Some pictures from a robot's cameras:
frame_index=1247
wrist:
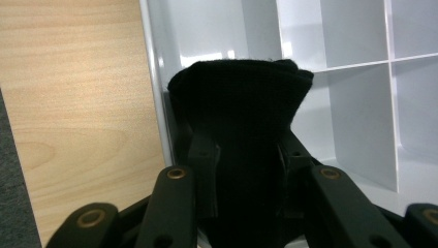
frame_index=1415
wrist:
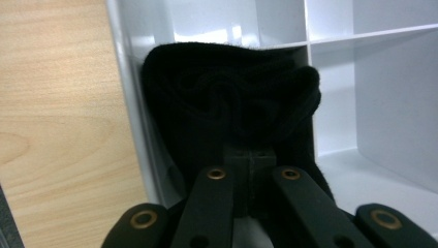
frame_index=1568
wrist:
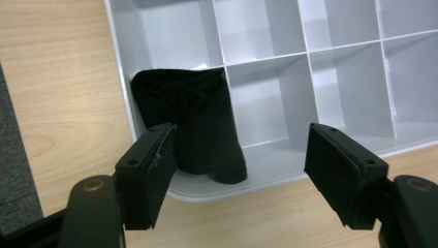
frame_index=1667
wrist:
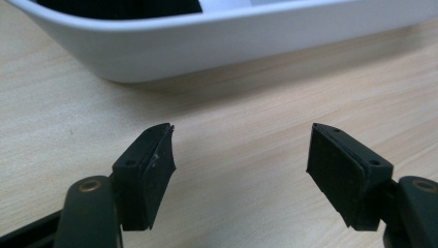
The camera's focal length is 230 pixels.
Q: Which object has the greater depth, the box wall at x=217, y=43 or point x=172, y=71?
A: point x=172, y=71
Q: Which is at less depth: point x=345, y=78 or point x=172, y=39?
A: point x=172, y=39
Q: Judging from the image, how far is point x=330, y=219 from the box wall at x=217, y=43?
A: approximately 5.9 in
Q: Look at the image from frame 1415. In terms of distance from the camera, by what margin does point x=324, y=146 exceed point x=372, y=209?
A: approximately 3.7 in
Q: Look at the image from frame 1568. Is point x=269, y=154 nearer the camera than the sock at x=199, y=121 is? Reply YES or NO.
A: NO
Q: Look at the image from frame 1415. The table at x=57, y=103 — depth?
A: approximately 5.0 in
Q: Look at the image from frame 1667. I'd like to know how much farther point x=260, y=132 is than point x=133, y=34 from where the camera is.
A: approximately 3.6 in
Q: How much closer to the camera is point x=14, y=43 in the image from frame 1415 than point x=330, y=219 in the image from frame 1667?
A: 1.8 in
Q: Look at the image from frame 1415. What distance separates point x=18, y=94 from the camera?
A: approximately 4.9 in
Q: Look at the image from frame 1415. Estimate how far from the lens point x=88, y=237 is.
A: approximately 5.6 in
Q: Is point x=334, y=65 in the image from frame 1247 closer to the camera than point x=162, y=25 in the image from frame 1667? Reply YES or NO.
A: NO
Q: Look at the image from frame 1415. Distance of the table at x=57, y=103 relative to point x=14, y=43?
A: approximately 1.5 in
